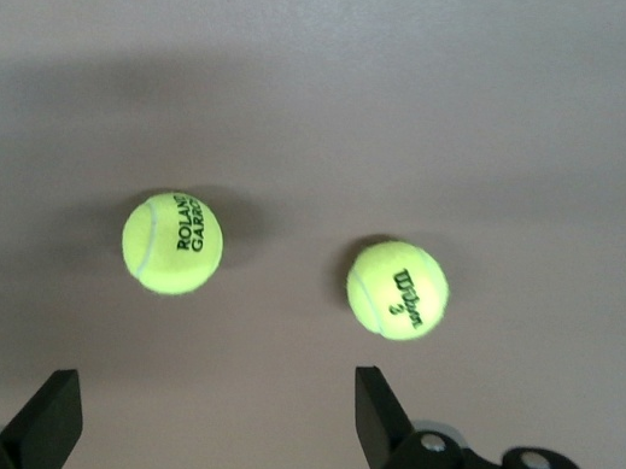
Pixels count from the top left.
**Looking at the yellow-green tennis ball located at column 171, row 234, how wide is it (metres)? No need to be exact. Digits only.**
0.06

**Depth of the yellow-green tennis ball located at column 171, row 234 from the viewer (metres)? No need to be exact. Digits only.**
0.29

